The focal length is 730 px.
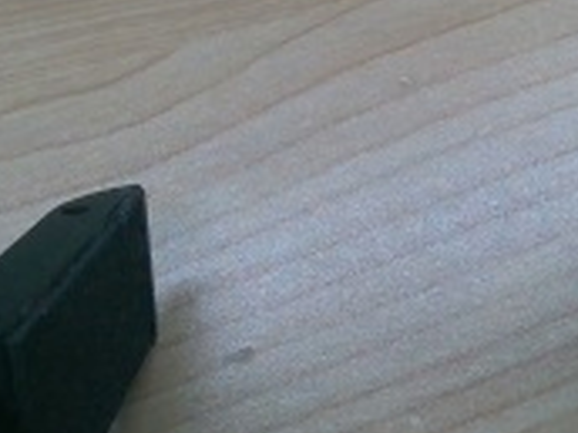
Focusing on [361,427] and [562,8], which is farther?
[562,8]

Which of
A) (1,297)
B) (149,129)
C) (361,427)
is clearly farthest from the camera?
(149,129)

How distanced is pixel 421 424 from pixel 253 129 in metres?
0.06

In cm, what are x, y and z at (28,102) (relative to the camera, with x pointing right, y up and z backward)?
(-4.5, 2.0, -13.1)

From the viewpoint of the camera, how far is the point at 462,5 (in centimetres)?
13.5

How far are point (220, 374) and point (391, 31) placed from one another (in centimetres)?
6.8

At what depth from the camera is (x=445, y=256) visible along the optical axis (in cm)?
11.5

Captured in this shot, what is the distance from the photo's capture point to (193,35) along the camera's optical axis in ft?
0.44

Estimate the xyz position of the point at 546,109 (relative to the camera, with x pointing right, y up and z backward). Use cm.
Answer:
(4.5, 1.9, -12.4)

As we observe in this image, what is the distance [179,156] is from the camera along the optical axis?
0.12m

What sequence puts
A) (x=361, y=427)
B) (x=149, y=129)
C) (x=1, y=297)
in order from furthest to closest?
(x=149, y=129)
(x=361, y=427)
(x=1, y=297)

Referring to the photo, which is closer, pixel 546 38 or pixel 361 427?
pixel 361 427

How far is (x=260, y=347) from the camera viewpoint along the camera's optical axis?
0.11 m

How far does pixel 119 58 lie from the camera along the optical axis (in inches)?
5.28

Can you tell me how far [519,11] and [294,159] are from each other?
5.2 cm

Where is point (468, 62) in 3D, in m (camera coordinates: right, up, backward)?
(0.033, 0.028, -0.129)

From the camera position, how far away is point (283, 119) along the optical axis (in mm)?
127

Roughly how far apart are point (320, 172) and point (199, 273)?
2.6 centimetres

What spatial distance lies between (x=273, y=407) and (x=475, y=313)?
0.111 feet

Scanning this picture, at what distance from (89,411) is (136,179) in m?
0.05

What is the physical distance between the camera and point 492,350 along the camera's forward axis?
10.9cm

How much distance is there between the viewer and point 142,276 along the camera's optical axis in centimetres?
9.1
